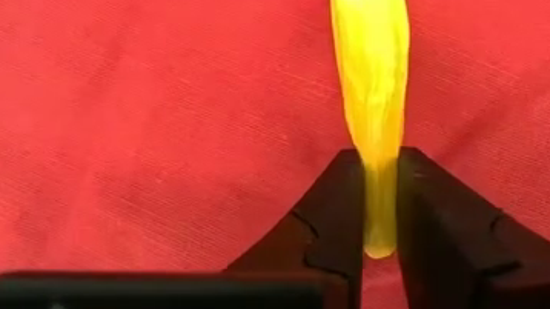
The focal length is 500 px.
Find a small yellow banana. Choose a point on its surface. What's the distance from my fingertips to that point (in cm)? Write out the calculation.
Where the fingertips would meet: pixel (364, 170), depth ≈ 11.0 cm
Small yellow banana: pixel (369, 33), depth ≈ 10.2 cm
Ahead = object depth - fingertip depth = 10.2 - 11.0 = -0.8 cm
Right of the fingertips ≈ 0.0 cm
Down from the fingertips ≈ -2.9 cm
Distance = √(ahead² + right² + down²) = √((-0.8)² + 0.0² + (-2.9)²) = 3.0 cm
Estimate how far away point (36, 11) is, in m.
0.117
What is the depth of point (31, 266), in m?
0.106
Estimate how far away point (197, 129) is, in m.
0.110
